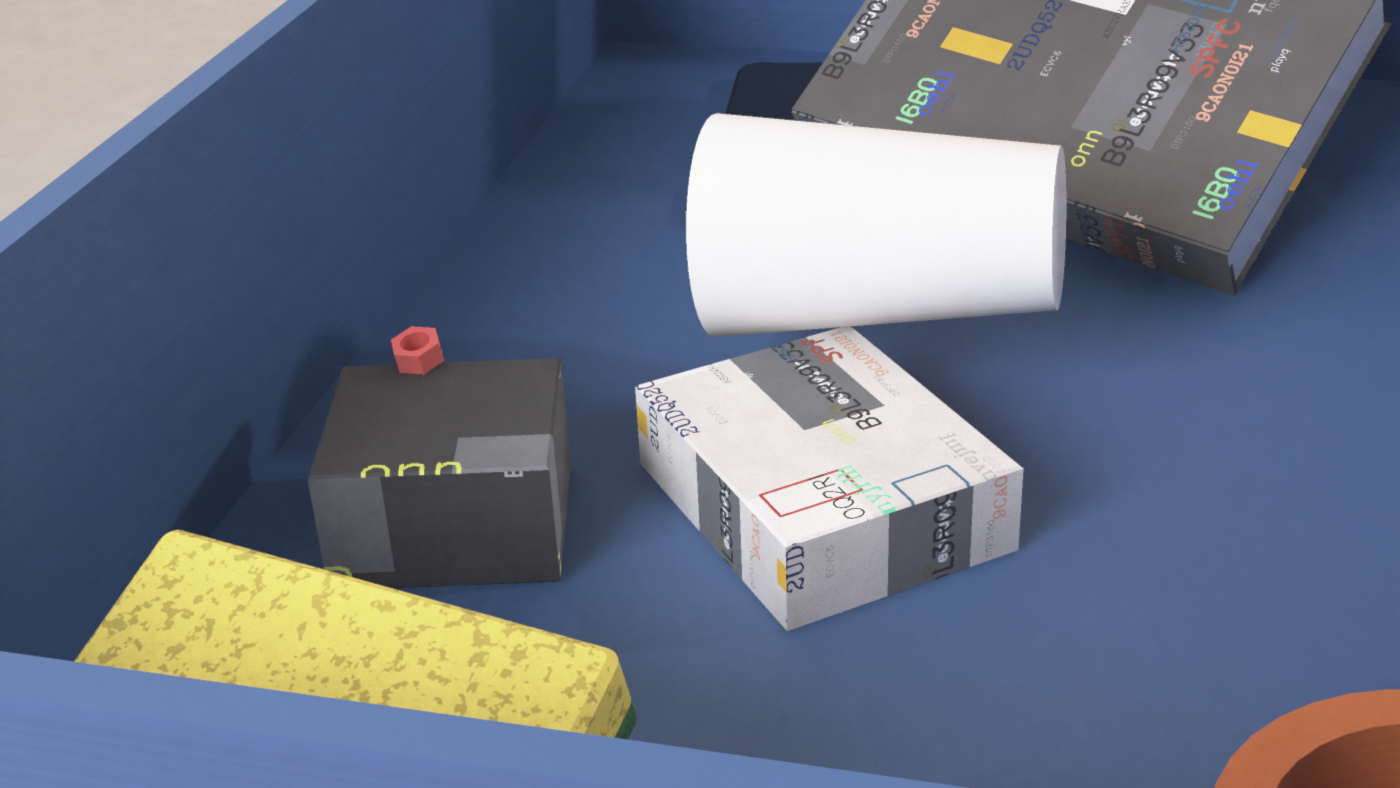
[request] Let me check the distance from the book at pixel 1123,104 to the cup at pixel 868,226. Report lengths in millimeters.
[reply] about 167 millimetres
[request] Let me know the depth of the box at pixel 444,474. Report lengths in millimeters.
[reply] about 468 millimetres
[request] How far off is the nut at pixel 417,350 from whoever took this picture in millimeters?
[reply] about 507 millimetres
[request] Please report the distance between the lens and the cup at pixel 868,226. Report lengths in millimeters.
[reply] about 507 millimetres
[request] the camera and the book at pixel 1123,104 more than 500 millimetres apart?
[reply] yes
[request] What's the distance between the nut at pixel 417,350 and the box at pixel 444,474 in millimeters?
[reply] about 53 millimetres
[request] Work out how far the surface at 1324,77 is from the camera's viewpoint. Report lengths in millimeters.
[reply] about 607 millimetres
